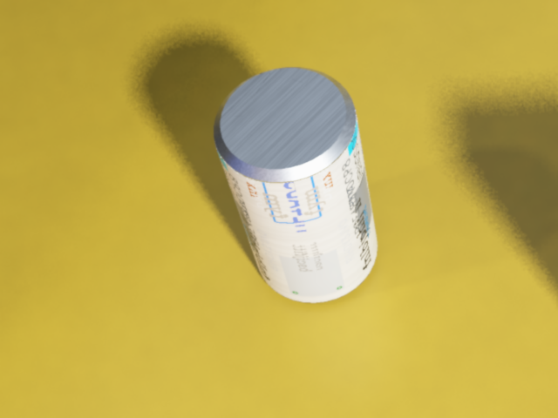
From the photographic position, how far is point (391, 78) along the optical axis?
2.157 feet

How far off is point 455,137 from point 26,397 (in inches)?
10.91

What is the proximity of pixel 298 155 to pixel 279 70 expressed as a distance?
0.166 ft

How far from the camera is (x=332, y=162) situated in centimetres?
48.6

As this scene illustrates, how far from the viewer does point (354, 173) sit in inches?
20.06

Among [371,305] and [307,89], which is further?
[371,305]

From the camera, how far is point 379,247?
59.5 cm

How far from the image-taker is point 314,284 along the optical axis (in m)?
0.561

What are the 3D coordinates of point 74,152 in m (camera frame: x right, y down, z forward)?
(-0.124, -0.034, 0.665)

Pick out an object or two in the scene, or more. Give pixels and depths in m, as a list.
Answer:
- can (299, 181): 0.485 m

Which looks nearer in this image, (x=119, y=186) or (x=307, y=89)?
(x=307, y=89)

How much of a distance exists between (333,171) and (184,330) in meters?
0.147

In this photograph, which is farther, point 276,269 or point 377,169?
point 377,169

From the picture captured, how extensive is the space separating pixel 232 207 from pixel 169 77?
0.363 ft

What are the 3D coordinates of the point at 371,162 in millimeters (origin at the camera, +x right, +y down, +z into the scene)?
(53, -27, 627)

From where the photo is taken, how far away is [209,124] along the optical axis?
2.167 feet

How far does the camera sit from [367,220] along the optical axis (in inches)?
21.71

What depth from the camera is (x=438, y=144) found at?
62.6cm
